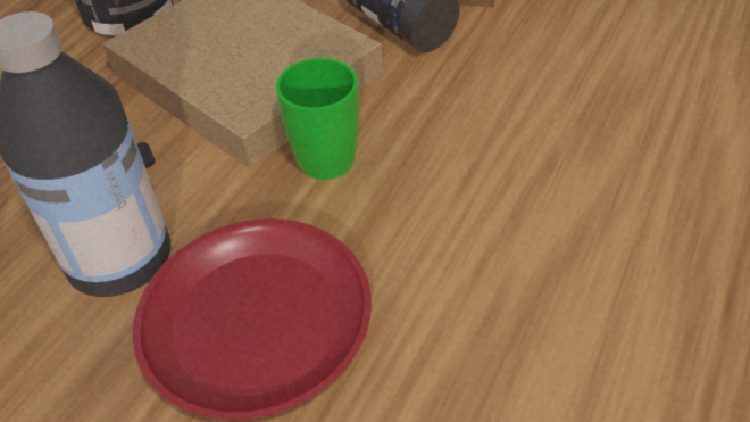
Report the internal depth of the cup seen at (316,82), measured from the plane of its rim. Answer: 6 cm.
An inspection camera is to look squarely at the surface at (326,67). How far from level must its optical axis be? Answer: 1 deg.
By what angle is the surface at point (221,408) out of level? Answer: 39 deg.
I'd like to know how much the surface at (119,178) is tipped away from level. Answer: 90 deg.
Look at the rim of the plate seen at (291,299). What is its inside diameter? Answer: 12 cm.
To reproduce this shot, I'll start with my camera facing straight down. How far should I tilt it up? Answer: 41 deg.
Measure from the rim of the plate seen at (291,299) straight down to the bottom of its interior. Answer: 1 cm.
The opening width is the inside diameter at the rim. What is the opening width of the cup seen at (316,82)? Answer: 5 cm.
